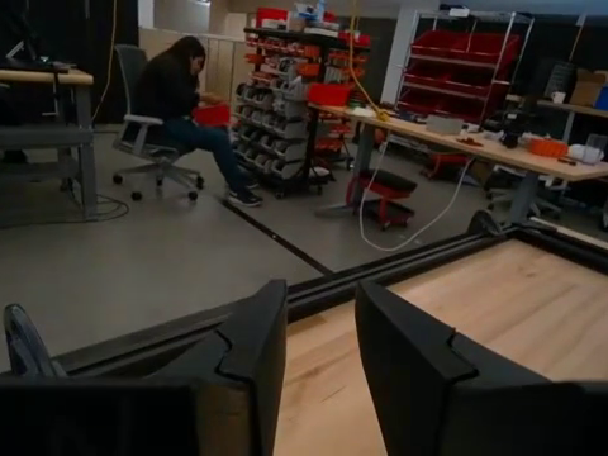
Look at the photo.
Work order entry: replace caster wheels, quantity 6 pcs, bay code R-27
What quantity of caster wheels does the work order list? The work order lists 6 pcs of caster wheels.
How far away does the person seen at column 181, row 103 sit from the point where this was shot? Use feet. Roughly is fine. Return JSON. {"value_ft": 10}
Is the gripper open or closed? It is open
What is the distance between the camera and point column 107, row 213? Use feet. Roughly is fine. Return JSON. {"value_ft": 9}
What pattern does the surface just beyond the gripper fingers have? Light wood grain
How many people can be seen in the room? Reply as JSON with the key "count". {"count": 1}
